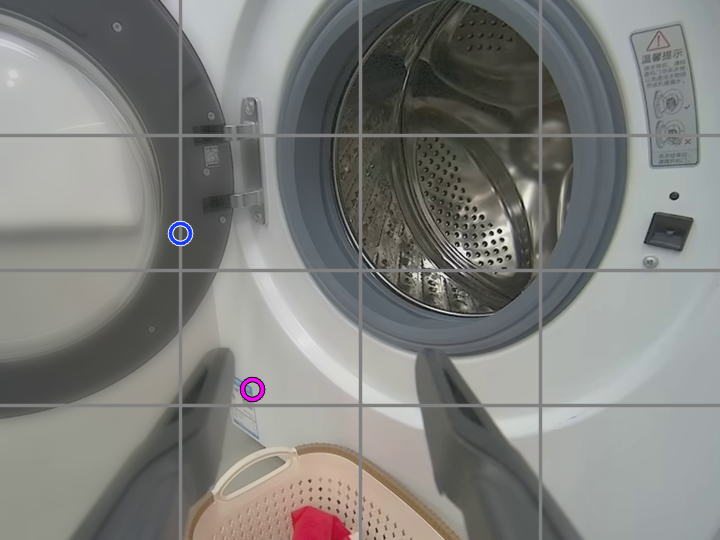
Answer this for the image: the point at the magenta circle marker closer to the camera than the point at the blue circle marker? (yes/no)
no
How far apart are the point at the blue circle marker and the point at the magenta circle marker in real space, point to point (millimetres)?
roughly 278 millimeters
